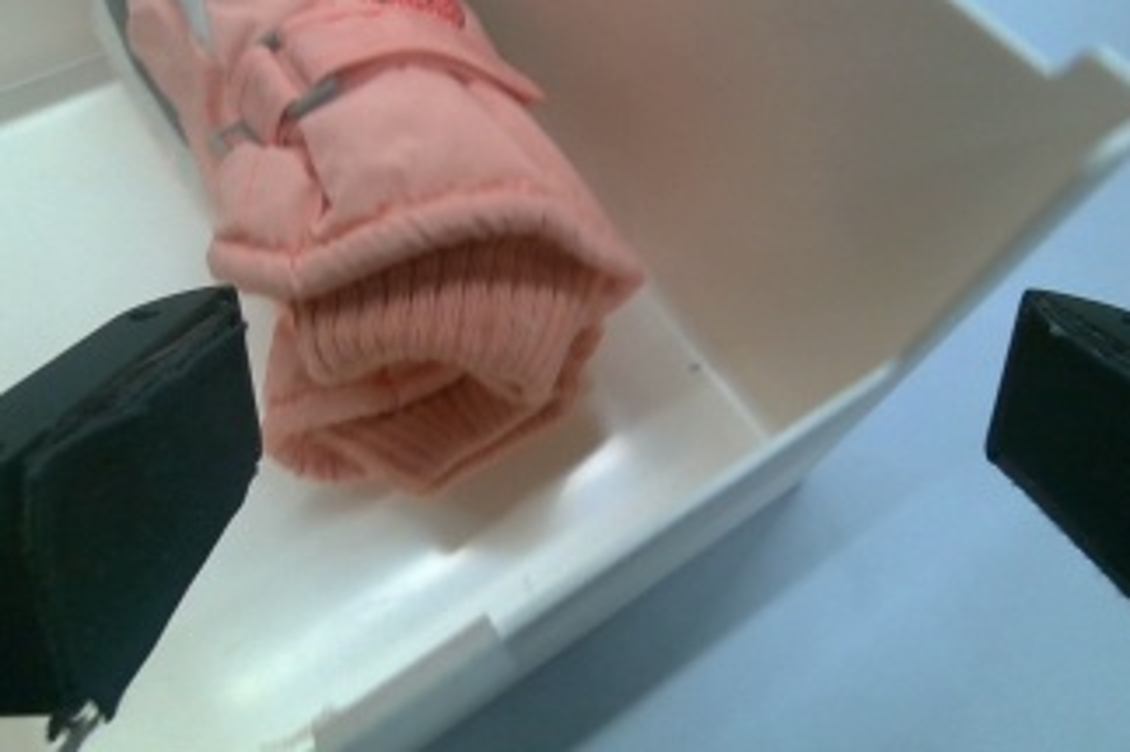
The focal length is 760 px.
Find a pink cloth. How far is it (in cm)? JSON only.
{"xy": [411, 222], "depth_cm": 13.7}
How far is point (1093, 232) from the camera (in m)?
0.275
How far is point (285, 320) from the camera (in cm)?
15.3
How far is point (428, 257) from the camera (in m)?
0.144
